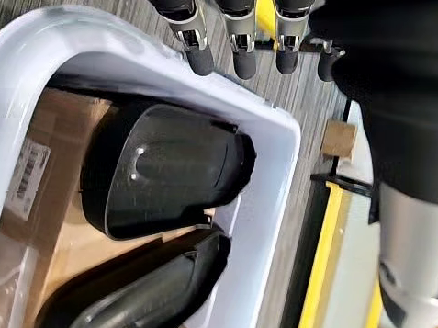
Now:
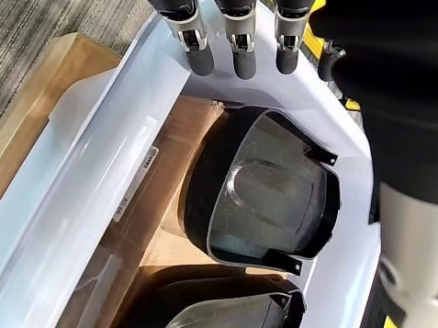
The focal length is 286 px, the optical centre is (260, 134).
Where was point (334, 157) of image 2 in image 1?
[234, 125]
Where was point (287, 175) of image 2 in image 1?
[196, 146]
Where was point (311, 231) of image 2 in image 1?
[231, 180]
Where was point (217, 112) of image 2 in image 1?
[102, 109]
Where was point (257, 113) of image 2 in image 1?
[142, 107]
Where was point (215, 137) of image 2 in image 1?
[102, 135]
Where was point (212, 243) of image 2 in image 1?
[123, 221]
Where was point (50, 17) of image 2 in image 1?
out of view
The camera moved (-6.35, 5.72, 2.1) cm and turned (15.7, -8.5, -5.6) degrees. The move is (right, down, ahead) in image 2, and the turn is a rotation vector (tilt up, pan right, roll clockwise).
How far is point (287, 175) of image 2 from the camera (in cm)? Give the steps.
Match in image 1: (196, 146)
Lens distortion: small
Corrected for the turn = (196, 146) rotated by (-15.7, 8.5, 5.6) degrees = (233, 222)
Disparity in x = 233 - 287 = -54 px
Pixels from centre = 233 - 260 = -27 px
Depth = (focal length * move right - pixels from centre * move ahead) / disparity = (286 * (-6.35) - (-27) * 2.1) / (-54) = (-1816.1 - (-56.7)) / (-54) = -1759.4 / (-54) = 32.6 cm
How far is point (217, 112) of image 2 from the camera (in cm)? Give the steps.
Match in image 1: (102, 109)
Lens distortion: small
Corrected for the turn = (102, 109) rotated by (-15.7, 8.5, 5.6) degrees = (152, 175)
Disparity in x = 152 - 217 = -65 px
Pixels from centre = 152 - 260 = -108 px
Depth = (focal length * move right - pixels from centre * move ahead) / disparity = (286 * (-6.35) - (-108) * 2.1) / (-65) = (-1816.1 - (-226.8)) / (-65) = -1589.3 / (-65) = 24.5 cm
